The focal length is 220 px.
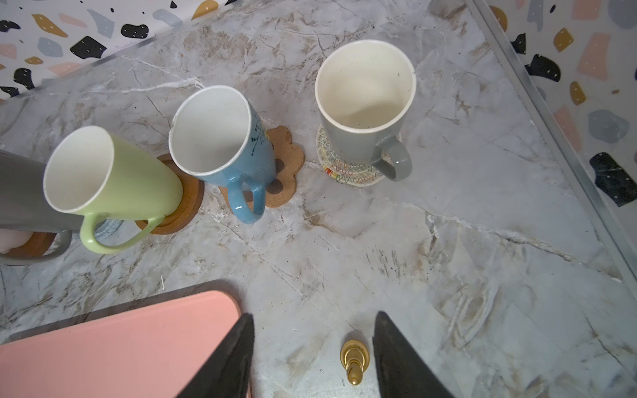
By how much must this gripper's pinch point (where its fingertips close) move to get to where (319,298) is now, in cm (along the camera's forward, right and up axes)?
(15.9, 0.7, -5.7)

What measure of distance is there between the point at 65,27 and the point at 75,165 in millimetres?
343

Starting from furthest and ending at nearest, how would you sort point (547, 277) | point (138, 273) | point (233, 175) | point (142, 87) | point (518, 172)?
1. point (142, 87)
2. point (138, 273)
3. point (518, 172)
4. point (547, 277)
5. point (233, 175)

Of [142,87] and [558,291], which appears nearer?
[558,291]

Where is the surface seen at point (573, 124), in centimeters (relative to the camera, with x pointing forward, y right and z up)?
(27.8, 32.3, 8.4)

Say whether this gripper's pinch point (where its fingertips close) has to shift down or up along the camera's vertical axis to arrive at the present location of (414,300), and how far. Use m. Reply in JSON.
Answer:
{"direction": "down", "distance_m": 0.052}

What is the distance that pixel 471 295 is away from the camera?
0.743ft

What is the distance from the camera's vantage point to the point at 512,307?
21.8 centimetres

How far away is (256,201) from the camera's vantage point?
0.24 m

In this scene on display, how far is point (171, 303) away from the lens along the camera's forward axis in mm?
275

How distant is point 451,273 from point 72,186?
40.4 cm

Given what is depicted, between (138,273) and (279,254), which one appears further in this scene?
(138,273)

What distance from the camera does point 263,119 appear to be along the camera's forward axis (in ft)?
1.05

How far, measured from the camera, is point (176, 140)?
20.7cm

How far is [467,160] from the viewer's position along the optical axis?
0.842 ft

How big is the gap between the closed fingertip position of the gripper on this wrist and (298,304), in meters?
0.17

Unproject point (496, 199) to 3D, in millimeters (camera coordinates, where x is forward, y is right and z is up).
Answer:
(242, 199, -2)

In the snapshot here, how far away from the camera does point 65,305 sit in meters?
0.31

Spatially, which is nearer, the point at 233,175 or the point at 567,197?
the point at 233,175

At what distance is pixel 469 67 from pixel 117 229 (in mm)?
521

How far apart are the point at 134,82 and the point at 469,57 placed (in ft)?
1.70

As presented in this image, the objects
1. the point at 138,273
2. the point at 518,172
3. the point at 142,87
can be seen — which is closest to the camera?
the point at 518,172

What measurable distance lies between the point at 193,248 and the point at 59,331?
20.0cm

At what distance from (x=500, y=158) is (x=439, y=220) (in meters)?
0.10

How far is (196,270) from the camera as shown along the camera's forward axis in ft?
0.95

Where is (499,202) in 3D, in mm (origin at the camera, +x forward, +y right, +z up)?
(241, 200, -5)

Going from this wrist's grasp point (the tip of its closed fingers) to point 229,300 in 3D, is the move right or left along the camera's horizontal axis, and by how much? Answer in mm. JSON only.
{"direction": "left", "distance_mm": 97}
